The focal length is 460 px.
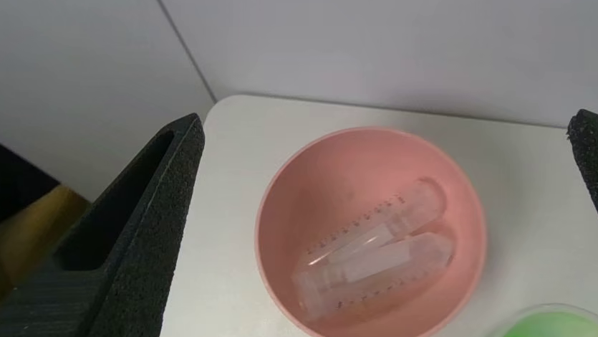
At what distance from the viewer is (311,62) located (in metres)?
0.382

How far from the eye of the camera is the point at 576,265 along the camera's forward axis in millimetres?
337

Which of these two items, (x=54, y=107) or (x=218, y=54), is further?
(x=54, y=107)

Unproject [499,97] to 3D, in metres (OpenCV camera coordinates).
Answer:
(0.169, -0.059, 0.370)

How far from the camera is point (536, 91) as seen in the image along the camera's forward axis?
351 millimetres

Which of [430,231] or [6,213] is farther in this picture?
[6,213]

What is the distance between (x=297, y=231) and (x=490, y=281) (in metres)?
0.152

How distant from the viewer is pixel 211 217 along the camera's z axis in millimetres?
407

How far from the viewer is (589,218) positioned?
35.0 centimetres

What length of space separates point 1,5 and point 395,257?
382 millimetres

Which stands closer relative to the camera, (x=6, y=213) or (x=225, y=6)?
(x=225, y=6)

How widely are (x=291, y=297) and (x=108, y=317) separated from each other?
246 millimetres

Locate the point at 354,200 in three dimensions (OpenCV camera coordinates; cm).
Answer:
(4.5, 2.5, 36.9)

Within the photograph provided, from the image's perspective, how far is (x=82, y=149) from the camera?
69.2 centimetres

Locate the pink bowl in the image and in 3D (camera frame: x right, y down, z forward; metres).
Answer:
(326, 174), at (0.022, 0.004, 0.355)

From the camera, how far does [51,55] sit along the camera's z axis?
0.462 metres

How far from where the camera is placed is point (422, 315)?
0.952 ft

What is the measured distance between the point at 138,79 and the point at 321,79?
18.8 centimetres
